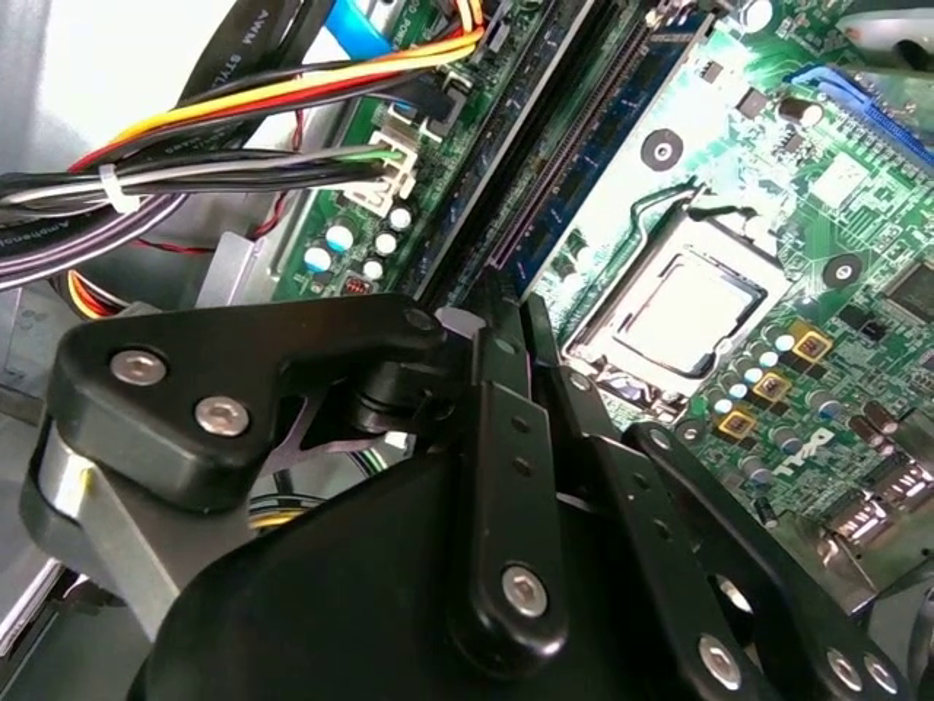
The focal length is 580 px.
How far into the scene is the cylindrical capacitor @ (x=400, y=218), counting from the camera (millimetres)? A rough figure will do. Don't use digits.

one hundred sixty millimetres

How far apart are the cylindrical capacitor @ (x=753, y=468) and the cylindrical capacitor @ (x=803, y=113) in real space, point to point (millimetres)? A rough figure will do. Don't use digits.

one hundred thirty-one millimetres

